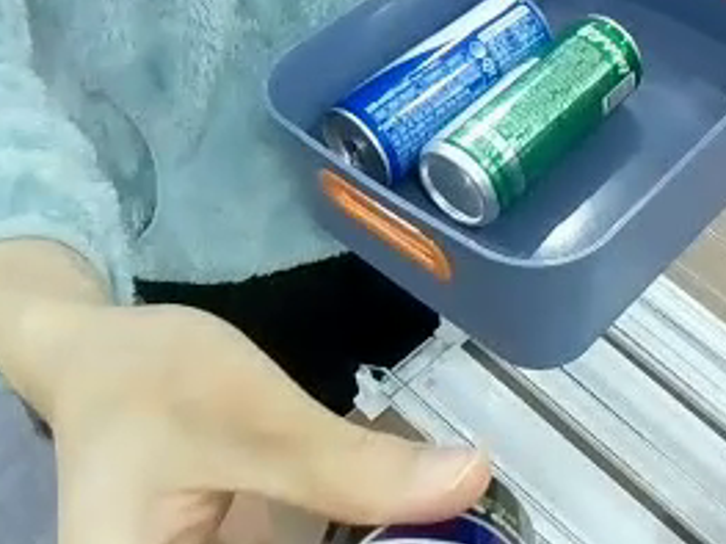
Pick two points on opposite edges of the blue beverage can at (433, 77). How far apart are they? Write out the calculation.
Real span ~ 4.5 cm
Edges: (409, 50), (465, 112)
Span in pixels = sqrt((465 - 409)**2 + (112 - 50)**2) = 84 px
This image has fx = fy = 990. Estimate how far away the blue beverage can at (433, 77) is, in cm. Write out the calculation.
Depth = focal length * real span / span in pixels = 990 * 4.5 / 84 = 53.0 cm
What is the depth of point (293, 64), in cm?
46.9
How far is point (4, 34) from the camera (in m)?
0.384
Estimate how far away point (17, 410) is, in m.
1.689
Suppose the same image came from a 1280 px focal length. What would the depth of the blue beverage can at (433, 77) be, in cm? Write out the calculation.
Depth = focal length * real span / span in pixels = 1280 * 4.5 / 84 = 68.6 cm
